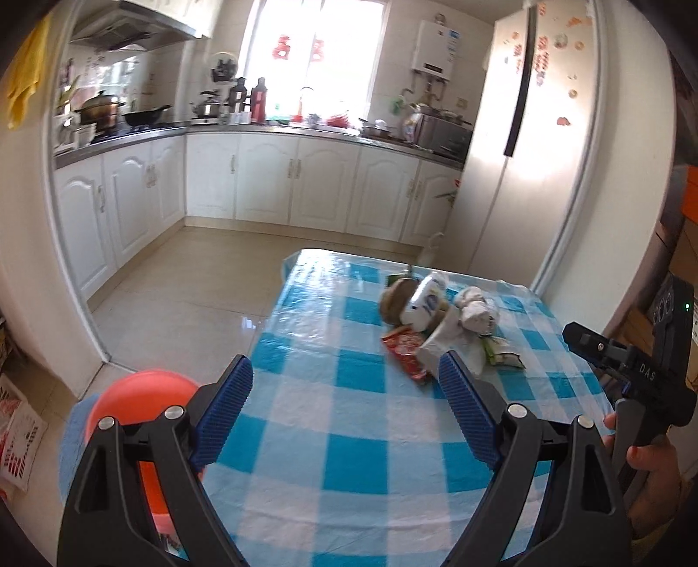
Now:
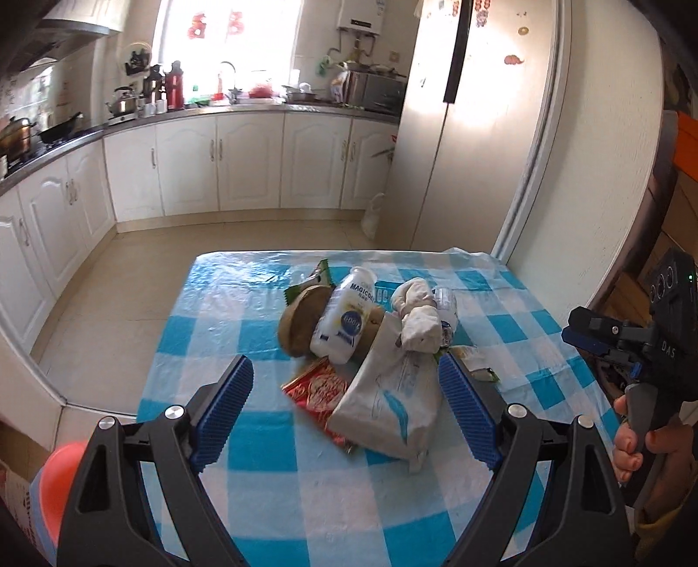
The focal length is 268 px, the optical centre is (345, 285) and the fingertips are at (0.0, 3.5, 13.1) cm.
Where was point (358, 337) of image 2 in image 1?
[434, 313]
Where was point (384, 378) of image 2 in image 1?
[449, 340]
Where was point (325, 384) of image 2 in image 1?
[409, 339]
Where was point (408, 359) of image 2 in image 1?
[464, 335]
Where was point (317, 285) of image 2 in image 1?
[408, 277]
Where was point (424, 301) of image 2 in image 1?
[478, 299]
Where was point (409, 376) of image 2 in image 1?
[465, 345]
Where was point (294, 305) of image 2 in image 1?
[393, 286]
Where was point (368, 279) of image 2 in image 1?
[443, 279]
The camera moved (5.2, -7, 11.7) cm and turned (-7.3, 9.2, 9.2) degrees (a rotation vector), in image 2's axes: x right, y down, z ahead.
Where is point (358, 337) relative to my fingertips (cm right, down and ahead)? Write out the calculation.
Match in image 1: (434, 313)
Lens distortion: small
Corrected for the turn = (434, 313) rotated by (7.3, -9.2, -9.2) degrees = (389, 268)
Parallax in y = 268 − 337 = -69 px
Pixels from centre = 268 − 285 = -17 px
Depth = (focal length × move down − pixels from centre × move ahead) ÷ parallax = (268 × (-7) − (-17) × 11.7) ÷ (-69) = (-1876 − (-198.9)) ÷ (-69) = -1677.1 ÷ (-69) = 24.3 cm
Right of the camera = (x − centre x) × depth ÷ focal length = (358 − 345) × 24.3 ÷ 268 = 1.2 cm
Down from the camera = (y − centre y) × depth ÷ focal length = (337 − 285) × 24.3 ÷ 268 = 4.7 cm
From the fingertips = (right, down, depth) − fingertips = (1.2, 4.7, 24.3) − (0.0, 3.5, 13.1) = (1.2, 1.2, 11.2) cm
Between the fingers? no
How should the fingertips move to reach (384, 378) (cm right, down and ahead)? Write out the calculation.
Match in image 1: (449, 340)
Lens distortion: small
Corrected for the turn = (449, 340) rotated by (7.3, -9.2, -9.2) degrees = (405, 291)
Parallax in y = 291 − 378 = -87 px
Pixels from centre = 291 − 285 = 6 px
Depth = (focal length × move down − pixels from centre × move ahead) ÷ parallax = (268 × (-7) − 6 × 11.7) ÷ (-87) = (-1876 − 70.2) ÷ (-87) = -1946.2 ÷ (-87) = 22.4 cm
Right of the camera ≈ 3.4 cm
Down from the camera ≈ 8.2 cm
From the fingertips = (right, down, depth) − fingertips = (3.4, 8.2, 22.4) − (0.0, 3.5, 13.1) = (3.4, 4.7, 9.3) cm
Between the fingers? no
